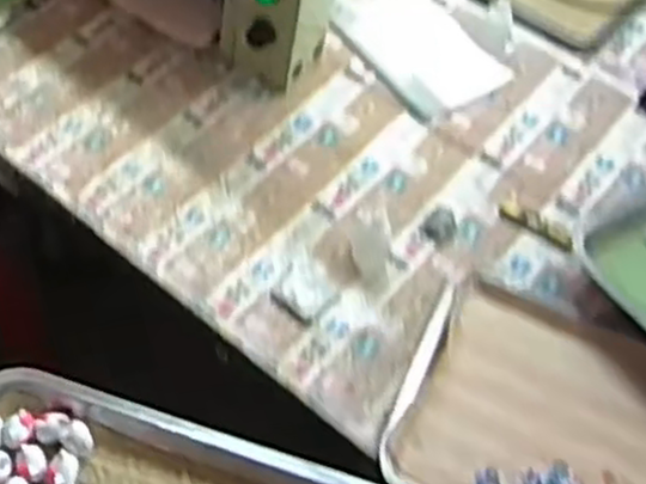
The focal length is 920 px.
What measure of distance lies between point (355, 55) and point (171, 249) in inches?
13.61

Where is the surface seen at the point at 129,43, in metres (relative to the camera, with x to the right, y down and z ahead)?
(-0.232, -0.241, 1.081)

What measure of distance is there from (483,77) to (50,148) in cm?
49.6

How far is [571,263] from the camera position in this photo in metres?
0.937

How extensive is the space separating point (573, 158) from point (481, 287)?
20.1cm

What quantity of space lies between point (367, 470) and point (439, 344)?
137 millimetres

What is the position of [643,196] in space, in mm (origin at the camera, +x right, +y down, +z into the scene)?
(303, -47, 963)

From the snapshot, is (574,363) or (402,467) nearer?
(402,467)

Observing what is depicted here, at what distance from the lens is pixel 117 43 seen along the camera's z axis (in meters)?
1.079

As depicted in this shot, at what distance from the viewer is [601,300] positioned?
91.4 cm

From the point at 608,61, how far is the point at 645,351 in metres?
0.366

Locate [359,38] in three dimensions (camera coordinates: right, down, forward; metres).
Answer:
(0.043, -0.248, 1.130)

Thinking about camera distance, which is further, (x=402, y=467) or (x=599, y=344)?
(x=599, y=344)

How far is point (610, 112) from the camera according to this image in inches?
41.39

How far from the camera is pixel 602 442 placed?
87.2 centimetres

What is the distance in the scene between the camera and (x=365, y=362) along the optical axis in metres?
0.879

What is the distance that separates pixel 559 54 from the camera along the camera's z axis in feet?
3.637

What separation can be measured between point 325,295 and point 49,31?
47.6 centimetres

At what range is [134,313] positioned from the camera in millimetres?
1048

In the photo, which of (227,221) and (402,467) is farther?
(227,221)

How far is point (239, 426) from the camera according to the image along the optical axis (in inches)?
39.39
